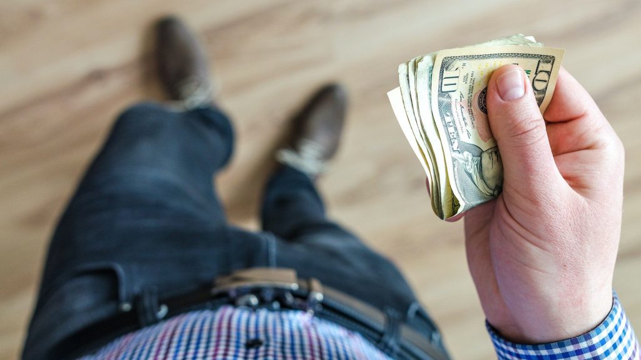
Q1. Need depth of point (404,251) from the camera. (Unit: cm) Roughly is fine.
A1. 102 centimeters

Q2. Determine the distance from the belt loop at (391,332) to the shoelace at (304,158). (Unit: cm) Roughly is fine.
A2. 39 centimeters

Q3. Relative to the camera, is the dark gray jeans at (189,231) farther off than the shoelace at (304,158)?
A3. No

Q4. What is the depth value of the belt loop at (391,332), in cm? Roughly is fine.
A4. 64 centimeters

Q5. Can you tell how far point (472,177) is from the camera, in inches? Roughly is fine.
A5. 20 inches

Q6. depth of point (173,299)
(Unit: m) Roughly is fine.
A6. 0.63 meters

